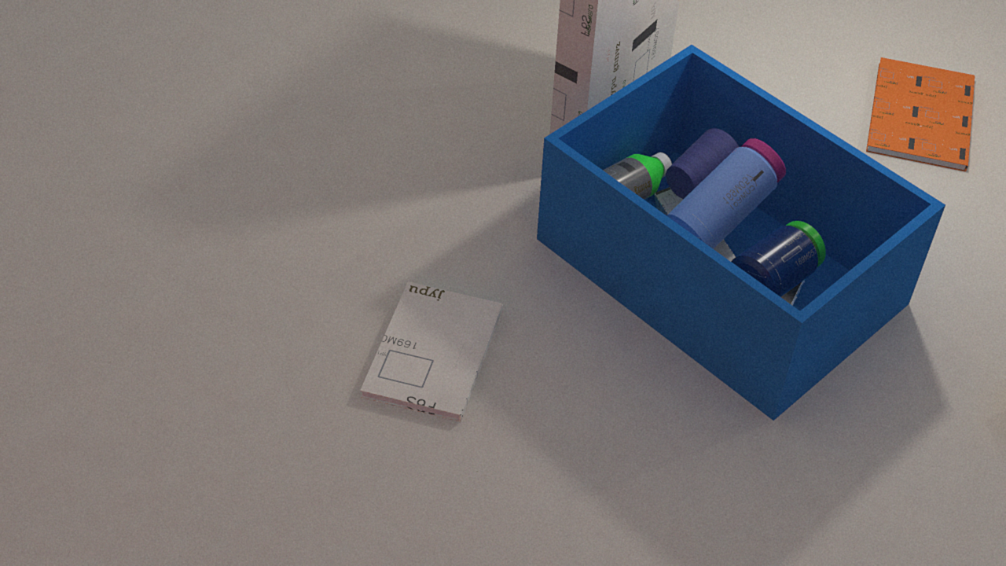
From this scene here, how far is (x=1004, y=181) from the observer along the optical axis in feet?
6.198

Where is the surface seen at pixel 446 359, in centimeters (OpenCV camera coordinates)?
(-6.4, 8.8, 164.0)

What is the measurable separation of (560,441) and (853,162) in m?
0.474

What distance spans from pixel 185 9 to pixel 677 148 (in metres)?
0.746

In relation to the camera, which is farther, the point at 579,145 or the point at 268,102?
the point at 268,102

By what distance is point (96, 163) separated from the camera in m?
1.855

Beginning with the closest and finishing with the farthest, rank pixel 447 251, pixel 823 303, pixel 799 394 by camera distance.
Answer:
pixel 823 303 → pixel 799 394 → pixel 447 251

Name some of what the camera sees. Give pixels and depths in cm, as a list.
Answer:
- jar (730, 192): 164.8 cm
- book (922, 114): 195.5 cm

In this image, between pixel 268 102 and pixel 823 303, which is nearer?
pixel 823 303

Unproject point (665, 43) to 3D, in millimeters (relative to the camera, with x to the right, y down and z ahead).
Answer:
(216, -318, 1905)

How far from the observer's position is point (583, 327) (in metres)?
1.696

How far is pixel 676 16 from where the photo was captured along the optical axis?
189.1 centimetres

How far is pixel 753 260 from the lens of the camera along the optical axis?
1574mm

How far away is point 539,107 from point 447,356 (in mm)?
465

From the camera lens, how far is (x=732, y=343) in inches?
62.81

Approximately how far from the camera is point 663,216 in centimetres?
158.4

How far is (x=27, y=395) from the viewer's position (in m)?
1.602

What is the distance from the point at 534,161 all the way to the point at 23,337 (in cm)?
67.5
